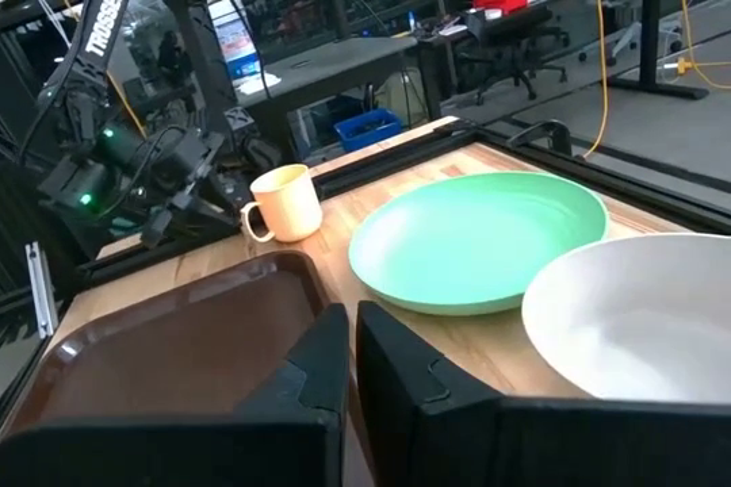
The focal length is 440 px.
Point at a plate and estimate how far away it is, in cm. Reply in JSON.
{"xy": [452, 248], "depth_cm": 48.7}
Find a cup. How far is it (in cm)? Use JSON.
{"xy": [284, 204], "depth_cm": 60.1}
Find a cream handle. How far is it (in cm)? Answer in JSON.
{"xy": [251, 204], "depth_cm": 61.8}
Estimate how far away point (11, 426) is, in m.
0.450
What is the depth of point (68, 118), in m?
0.511
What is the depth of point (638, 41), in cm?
315.9
